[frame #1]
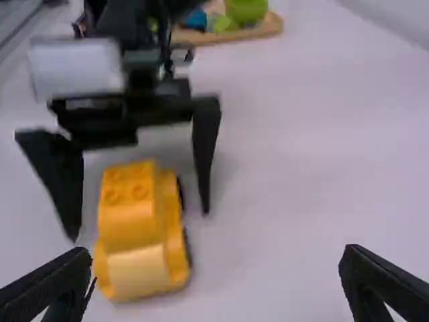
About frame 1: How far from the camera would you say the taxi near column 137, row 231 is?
5.9 inches
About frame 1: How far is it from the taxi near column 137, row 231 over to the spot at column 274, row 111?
8.5 inches
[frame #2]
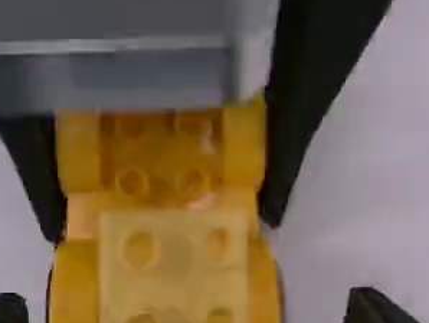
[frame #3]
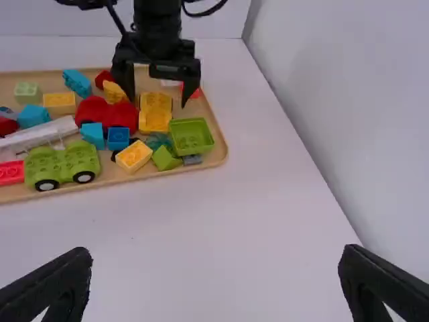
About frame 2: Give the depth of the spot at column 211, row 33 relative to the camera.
2.6 inches
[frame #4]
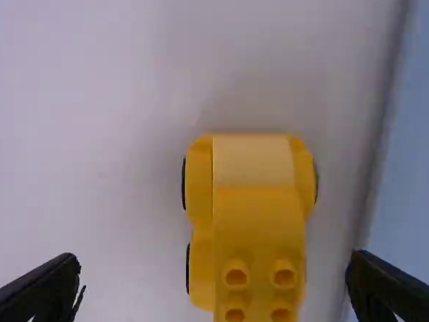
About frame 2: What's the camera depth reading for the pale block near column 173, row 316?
5.0 inches
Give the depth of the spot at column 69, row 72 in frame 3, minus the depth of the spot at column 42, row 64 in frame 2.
15.9 inches
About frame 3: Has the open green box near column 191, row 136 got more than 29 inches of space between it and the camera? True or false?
false
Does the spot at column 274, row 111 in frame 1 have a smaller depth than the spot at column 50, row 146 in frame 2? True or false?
false
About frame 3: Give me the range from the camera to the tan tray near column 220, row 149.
18.7 inches
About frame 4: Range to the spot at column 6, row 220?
6.1 inches
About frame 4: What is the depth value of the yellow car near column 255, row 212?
3.7 inches
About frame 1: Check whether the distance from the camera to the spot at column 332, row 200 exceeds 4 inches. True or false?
true
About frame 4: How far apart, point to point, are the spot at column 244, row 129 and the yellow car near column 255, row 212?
2.2 inches
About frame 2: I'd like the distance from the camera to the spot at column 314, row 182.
7.0 inches
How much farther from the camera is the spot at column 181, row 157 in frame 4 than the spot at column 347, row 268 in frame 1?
2.2 inches
